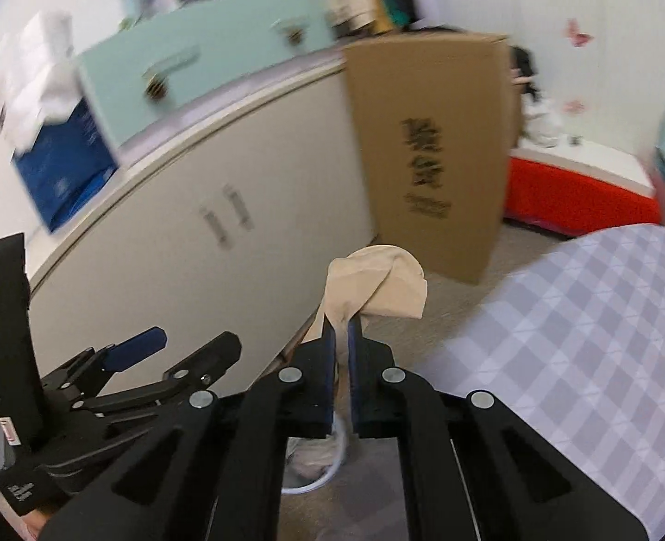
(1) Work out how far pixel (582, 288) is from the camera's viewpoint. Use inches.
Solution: I'd estimate 5.9 inches.
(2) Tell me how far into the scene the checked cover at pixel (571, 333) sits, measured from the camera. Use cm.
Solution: 13.5 centimetres, roughly.
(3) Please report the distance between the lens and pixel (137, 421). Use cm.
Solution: About 7.7 centimetres from the camera.
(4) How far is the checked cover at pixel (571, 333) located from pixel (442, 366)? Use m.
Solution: Roughly 0.094 metres in a straight line.
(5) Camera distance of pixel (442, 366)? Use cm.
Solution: Somewhere near 15.4 centimetres.
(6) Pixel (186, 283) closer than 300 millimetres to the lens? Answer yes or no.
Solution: no
